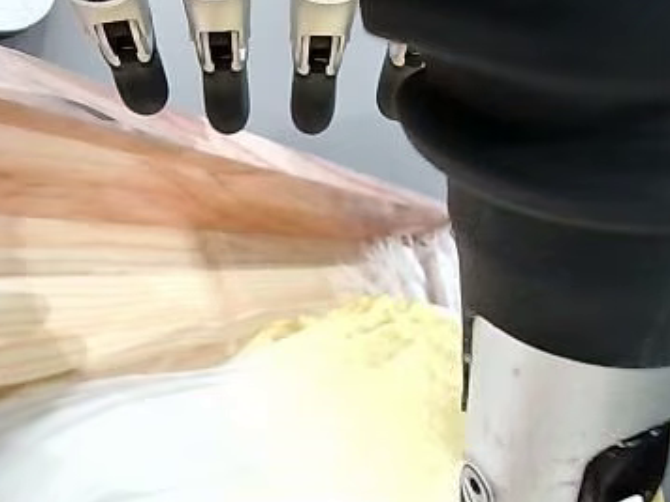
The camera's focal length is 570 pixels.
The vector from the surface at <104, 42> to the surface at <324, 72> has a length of 6.2 centimeters.
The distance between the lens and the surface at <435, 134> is 6.5 centimeters.
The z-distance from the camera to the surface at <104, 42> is 13.7 centimeters.
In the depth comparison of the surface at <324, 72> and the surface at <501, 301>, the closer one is the surface at <501, 301>.
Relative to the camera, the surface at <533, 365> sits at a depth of 7.6 centimeters.
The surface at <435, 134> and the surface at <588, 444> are 4.7 centimeters apart.
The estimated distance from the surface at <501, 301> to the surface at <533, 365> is 1.0 centimeters.
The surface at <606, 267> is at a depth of 6.5 centimeters.
